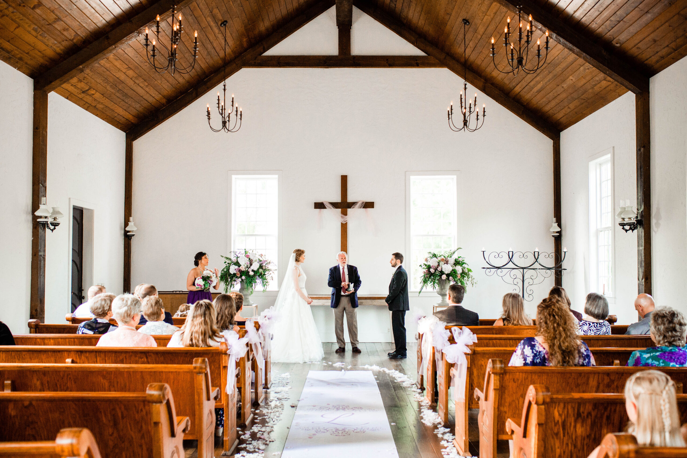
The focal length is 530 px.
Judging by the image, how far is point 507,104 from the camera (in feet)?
28.8

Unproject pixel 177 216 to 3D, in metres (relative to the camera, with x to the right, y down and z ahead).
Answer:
(-2.77, -0.20, 8.90)

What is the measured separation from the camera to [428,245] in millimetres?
8945

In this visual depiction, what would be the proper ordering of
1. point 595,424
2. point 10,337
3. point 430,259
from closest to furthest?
1. point 595,424
2. point 10,337
3. point 430,259

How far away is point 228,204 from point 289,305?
244 cm

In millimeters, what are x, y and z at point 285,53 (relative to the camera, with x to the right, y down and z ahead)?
(-973, -2954, 8953)

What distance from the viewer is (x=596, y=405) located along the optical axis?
2385 millimetres

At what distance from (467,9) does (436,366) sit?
16.2 feet

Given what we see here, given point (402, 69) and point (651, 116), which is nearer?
point (651, 116)

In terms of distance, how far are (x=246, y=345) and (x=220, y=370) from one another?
1.89 ft

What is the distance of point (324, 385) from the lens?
5.61 m

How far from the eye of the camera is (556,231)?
863cm

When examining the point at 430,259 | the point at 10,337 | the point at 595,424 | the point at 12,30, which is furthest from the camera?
the point at 430,259

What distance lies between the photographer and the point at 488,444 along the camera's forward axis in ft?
10.9

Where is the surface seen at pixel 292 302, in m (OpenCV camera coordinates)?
(-0.70, 1.02, 7.38)

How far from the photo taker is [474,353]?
12.8 feet

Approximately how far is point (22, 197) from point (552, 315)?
585cm

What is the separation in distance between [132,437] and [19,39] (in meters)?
4.98

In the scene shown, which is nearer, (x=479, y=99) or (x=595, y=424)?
(x=595, y=424)

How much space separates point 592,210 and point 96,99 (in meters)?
7.31

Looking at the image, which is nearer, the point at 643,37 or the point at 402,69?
the point at 643,37

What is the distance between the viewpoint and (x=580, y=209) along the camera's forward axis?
812cm

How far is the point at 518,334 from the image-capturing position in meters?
4.65
